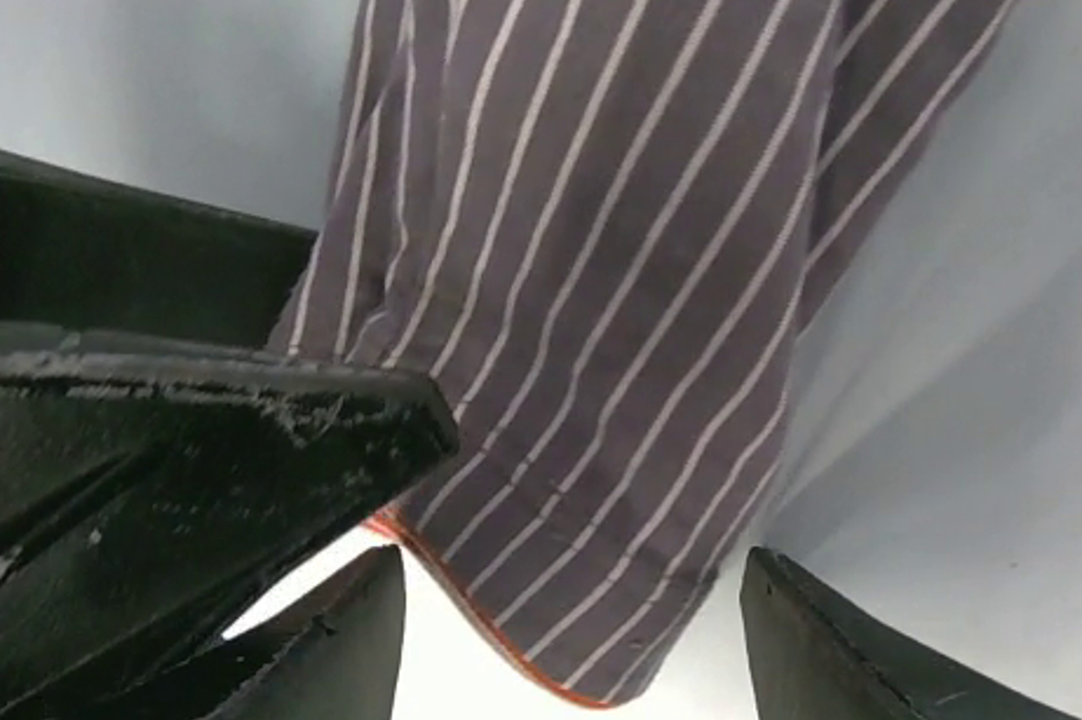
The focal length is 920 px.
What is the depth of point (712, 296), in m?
0.126
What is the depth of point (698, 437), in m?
0.135
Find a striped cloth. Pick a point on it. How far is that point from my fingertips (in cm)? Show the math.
Where the fingertips would meet: pixel (555, 566), depth ~ 14.9 cm
Striped cloth: pixel (634, 116), depth ~ 11.8 cm
Forward = object depth - fingertip depth = 11.8 - 14.9 = -3.1 cm
Right of the fingertips ~ 1.1 cm
Down from the fingertips ~ -6.2 cm
Total distance = sqrt(forward**2 + right**2 + down**2) = sqrt((-3.1)**2 + 1.1**2 + (-6.2)**2) = 7.0 cm
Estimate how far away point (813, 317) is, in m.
0.134
